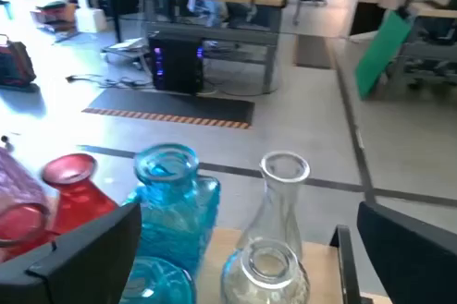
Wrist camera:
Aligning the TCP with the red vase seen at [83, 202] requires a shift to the left.
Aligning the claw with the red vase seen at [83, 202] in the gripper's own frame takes 129 mm left and 65 mm down.
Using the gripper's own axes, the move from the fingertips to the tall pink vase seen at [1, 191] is 220 mm left, 69 mm down and 155 mm forward.
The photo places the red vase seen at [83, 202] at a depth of 251 mm.
